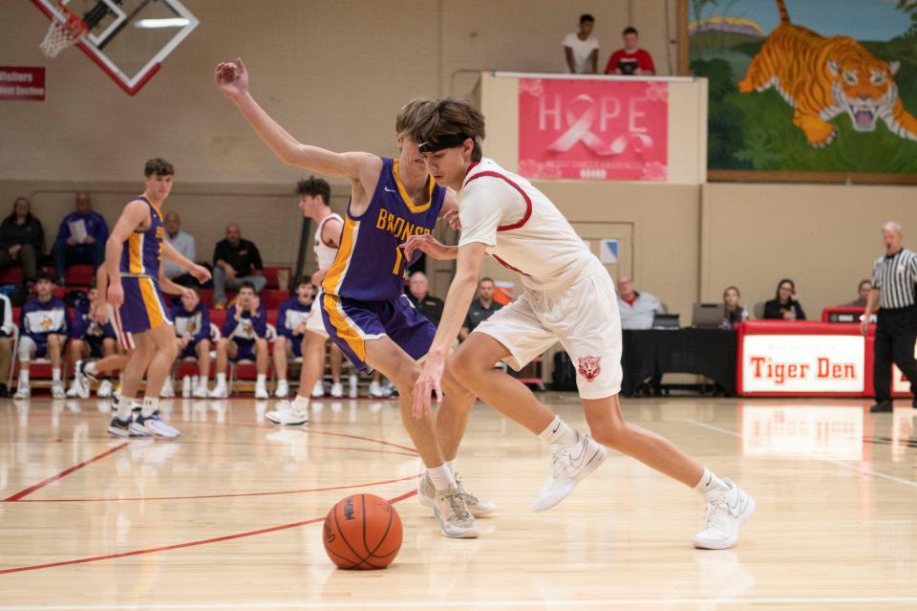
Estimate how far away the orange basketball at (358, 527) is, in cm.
329.9
